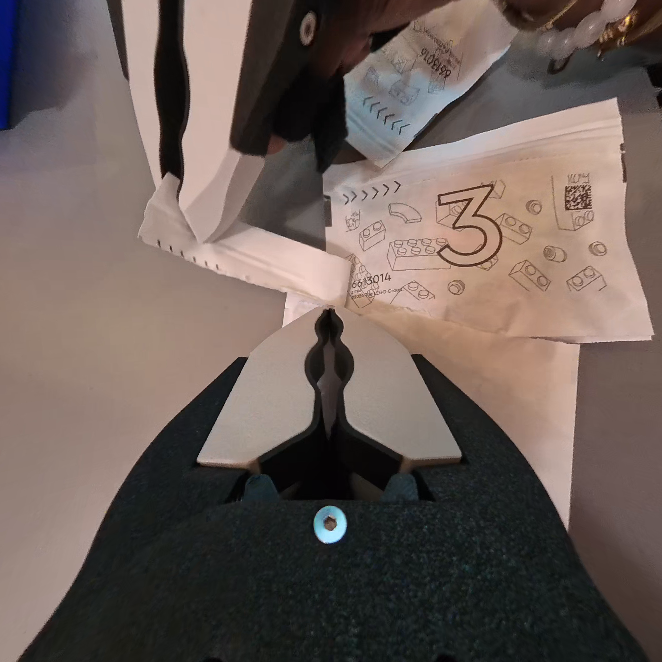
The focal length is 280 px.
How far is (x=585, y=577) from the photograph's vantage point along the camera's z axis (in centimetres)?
4.6

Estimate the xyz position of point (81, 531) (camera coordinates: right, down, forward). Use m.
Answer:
(-0.129, 0.104, 0.144)

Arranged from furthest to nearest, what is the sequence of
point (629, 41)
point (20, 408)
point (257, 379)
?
point (20, 408)
point (629, 41)
point (257, 379)

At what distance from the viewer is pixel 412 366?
9.1cm

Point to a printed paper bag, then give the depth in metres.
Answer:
[501,258], 0.148 metres

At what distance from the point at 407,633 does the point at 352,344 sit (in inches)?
2.87

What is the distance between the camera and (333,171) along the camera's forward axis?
163 millimetres

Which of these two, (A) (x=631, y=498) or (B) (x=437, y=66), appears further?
(B) (x=437, y=66)

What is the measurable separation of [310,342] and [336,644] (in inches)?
2.96

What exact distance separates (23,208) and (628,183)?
13.90 inches

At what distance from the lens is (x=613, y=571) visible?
12.5cm

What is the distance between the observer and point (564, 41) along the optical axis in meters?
0.129

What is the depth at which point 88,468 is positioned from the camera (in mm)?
148

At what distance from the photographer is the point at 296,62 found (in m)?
0.076

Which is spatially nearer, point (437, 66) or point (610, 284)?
point (610, 284)

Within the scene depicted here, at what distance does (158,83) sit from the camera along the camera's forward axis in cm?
9.7

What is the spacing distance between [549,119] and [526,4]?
6.0 centimetres

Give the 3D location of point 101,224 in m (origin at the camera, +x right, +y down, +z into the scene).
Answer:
(-0.139, -0.064, 0.168)
